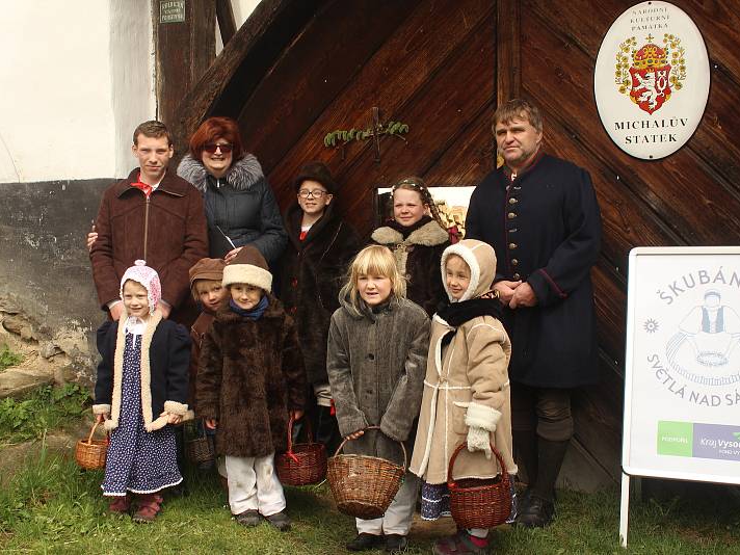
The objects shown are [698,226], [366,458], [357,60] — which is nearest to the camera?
[366,458]

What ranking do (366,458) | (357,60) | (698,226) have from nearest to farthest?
(366,458) < (698,226) < (357,60)

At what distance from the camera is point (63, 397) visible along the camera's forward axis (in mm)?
5556

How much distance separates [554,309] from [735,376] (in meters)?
0.83

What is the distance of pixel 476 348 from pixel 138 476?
174cm

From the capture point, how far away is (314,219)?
4.90m

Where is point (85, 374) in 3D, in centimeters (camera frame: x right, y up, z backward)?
(-175, -60, -568)

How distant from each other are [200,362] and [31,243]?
6.73 feet

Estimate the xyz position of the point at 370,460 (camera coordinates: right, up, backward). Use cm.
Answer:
(0, -74, -371)

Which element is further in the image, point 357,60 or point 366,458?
point 357,60

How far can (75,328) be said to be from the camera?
5.72 metres

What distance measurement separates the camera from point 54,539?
163 inches

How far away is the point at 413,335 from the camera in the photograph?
157 inches

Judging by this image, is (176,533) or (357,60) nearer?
(176,533)

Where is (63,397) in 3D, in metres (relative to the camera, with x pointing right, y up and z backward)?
(-1.84, -0.72, -5.56)

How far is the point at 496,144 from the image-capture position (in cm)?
496

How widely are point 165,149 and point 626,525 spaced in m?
2.86

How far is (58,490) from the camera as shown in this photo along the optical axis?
4545 millimetres

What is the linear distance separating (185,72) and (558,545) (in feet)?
11.9

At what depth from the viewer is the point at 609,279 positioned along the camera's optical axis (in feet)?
15.2

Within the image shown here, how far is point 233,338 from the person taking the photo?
423cm

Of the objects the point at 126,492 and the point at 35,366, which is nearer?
the point at 126,492

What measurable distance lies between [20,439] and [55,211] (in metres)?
1.40
